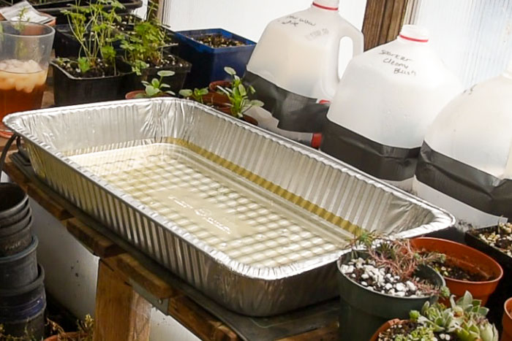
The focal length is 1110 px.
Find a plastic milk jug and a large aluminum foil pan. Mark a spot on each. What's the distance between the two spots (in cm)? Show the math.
Plastic milk jug: at (389, 106), depth: about 151.4 cm
Large aluminum foil pan: at (216, 197), depth: about 151.1 cm
Offset across the image: about 26.7 cm
Depth offset = 151.4 - 151.1 = 0.3 cm
Straight-line distance = sqrt(offset across the image^2 + depth offset^2) = sqrt(26.7^2 + 0.3^2) = 26.7 cm
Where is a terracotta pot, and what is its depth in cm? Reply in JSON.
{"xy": [465, 263], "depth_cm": 130.4}
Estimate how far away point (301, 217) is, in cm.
148.9
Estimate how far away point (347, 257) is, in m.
1.233
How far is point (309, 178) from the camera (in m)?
1.520
